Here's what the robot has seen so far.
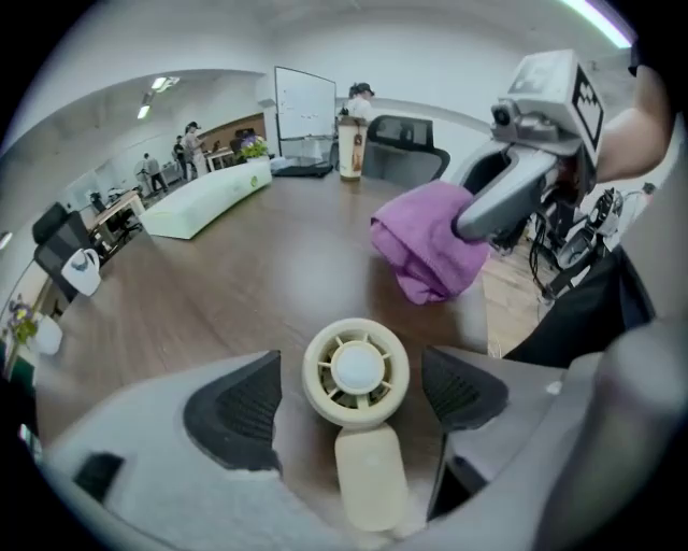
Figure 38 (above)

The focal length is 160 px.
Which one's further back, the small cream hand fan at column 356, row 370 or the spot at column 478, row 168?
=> spot at column 478, row 168
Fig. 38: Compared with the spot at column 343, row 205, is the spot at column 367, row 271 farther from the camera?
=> No
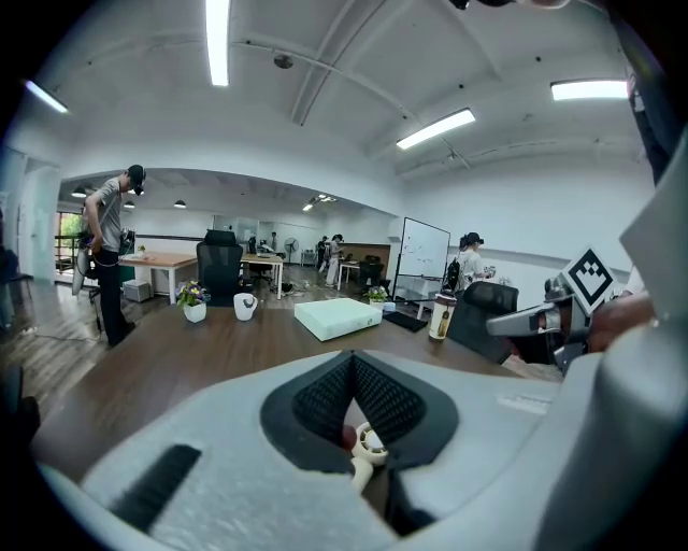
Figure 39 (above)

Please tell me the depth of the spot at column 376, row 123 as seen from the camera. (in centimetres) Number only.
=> 228.7
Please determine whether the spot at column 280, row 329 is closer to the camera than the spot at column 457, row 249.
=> Yes
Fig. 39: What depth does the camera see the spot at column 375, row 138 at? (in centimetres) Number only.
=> 272.3
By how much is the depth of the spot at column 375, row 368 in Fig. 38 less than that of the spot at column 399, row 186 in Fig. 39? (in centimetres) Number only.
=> 355.7
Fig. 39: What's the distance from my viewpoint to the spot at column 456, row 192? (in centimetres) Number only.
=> 268.1
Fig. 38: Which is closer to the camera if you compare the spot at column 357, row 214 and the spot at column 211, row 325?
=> spot at column 211, row 325
